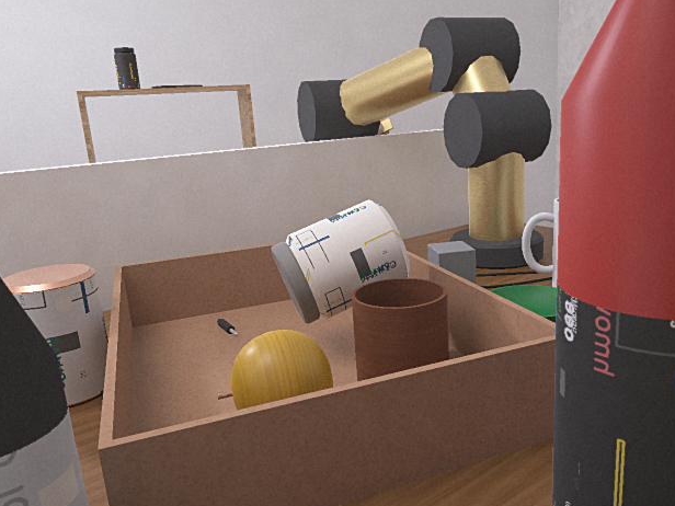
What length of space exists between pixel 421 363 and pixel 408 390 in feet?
0.376

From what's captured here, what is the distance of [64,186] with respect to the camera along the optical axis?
0.733m

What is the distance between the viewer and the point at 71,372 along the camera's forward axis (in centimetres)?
50.7

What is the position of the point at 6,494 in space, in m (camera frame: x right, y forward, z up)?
(-0.125, 0.233, -0.092)

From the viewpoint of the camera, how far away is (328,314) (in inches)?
21.24

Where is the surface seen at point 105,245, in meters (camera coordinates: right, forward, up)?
(-0.292, 0.771, 0.009)

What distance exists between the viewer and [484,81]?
804 mm

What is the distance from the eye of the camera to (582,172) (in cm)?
21.7

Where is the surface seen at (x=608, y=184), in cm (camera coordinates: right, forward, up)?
(9.8, 20.6, 2.5)

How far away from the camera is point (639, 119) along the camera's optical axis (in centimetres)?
19.3

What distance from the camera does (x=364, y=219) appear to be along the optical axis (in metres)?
0.535

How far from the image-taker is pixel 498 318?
47.5cm

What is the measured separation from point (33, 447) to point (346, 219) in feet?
1.126

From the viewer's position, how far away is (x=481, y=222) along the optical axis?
0.830 meters
